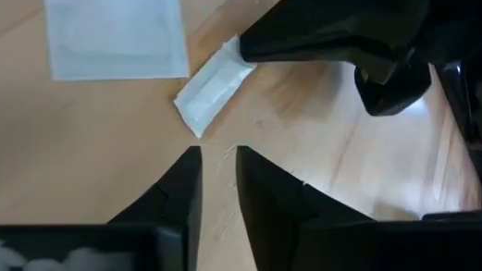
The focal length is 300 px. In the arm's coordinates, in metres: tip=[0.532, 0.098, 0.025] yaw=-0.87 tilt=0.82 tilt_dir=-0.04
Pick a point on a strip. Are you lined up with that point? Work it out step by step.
Strip: pixel (212, 95)
Where the gripper would land if it went straight down: (180, 165)
Error right in the picture ~ 0.017 m
Error up in the picture ~ 0.034 m
Picture right, in the arm's axes = (cos(yaw), sin(yaw)) = (cos(-0.87), sin(-0.87)) = (0.645, -0.764)
Picture up, in the arm's axes = (-sin(yaw), cos(yaw)) = (0.764, 0.645)
Move = error right * picture right + error up * picture up = 0.017 * (0.645, -0.764) + 0.034 * (0.764, 0.645) = (0.037, 0.009) m
New position = tip + move = (0.532, 0.098) + (0.037, 0.009) = (0.569, 0.107) m
Distance to move = sqrt(0.037**2 + 0.009**2) = 0.038 m
Lined up (within 0.02 m)? 0.038 >= 0.02, so no
